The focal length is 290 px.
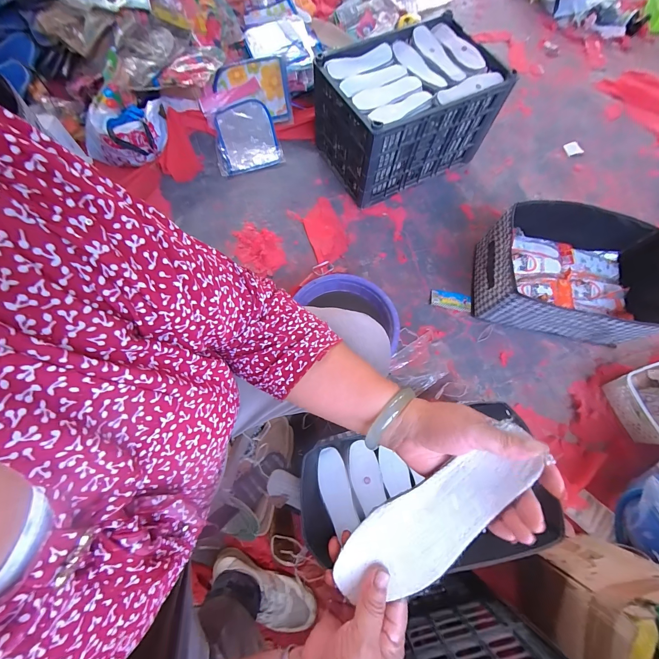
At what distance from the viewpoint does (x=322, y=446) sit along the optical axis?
696 millimetres

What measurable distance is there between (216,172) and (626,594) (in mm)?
1553

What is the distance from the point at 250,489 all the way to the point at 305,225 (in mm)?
812

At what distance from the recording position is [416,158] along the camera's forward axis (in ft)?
3.156

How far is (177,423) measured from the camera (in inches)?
8.97

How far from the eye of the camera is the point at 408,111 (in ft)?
2.768

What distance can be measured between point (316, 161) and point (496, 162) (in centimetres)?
68.3

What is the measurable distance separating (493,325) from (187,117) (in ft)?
4.392

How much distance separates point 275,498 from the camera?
67.6cm

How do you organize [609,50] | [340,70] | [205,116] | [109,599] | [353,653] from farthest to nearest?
[609,50] > [205,116] > [340,70] > [353,653] > [109,599]

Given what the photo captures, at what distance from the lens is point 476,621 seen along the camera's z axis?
1.638 ft

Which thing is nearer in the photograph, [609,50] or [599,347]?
[599,347]

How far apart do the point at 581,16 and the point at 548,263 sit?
4.717ft

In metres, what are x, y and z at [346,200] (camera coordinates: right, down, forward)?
(0.059, -0.454, 1.037)

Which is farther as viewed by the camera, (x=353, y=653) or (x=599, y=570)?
(x=599, y=570)

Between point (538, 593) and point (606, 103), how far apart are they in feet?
5.777

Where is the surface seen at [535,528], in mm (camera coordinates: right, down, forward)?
(158, 153, 226)

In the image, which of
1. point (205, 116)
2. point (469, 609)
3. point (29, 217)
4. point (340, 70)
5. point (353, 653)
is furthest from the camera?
point (205, 116)

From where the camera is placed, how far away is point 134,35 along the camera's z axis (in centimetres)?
112.3

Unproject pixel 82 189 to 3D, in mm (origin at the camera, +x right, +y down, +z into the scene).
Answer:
(-133, -75, 155)

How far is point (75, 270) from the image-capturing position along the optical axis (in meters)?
0.158

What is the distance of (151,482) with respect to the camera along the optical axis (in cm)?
22.3

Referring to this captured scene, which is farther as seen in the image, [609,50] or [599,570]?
[609,50]
